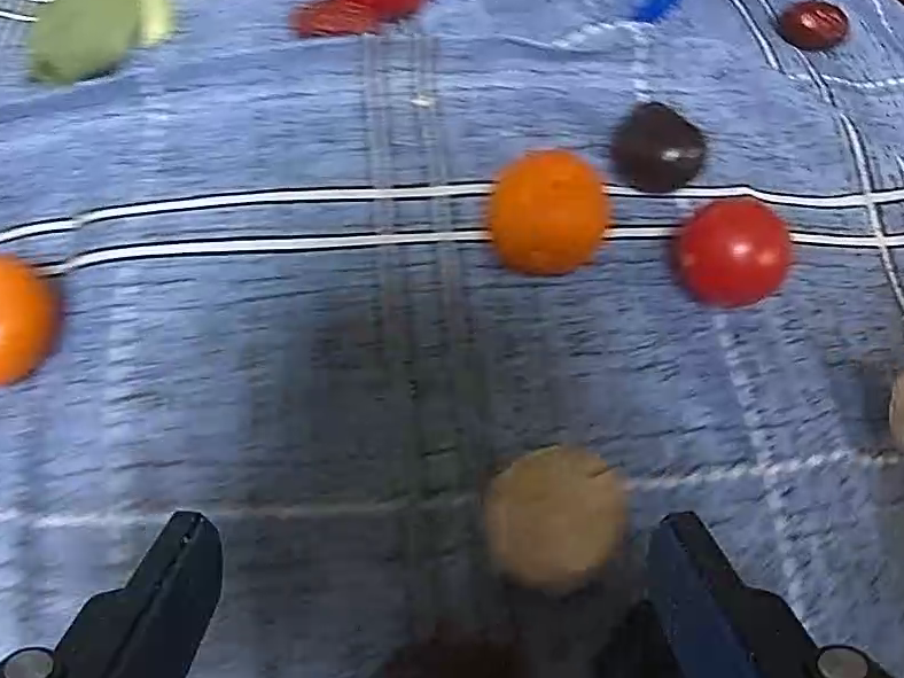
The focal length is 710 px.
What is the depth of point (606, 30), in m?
0.213
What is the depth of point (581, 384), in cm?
16.9
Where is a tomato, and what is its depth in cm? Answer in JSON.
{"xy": [735, 247], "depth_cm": 16.1}
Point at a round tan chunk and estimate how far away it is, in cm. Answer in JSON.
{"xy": [556, 500], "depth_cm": 13.4}
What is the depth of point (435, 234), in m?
0.186
